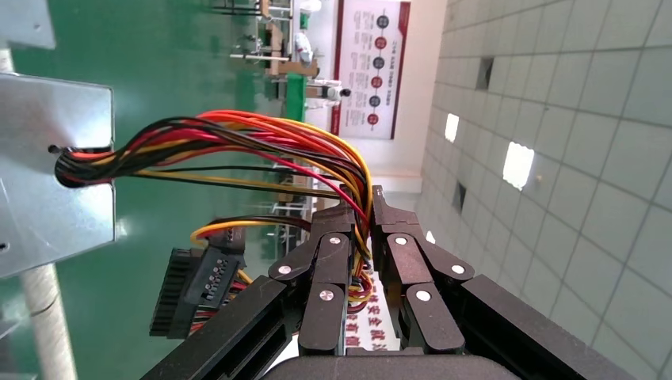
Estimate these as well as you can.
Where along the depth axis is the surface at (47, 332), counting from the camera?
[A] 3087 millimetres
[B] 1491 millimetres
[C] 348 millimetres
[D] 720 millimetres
[C]
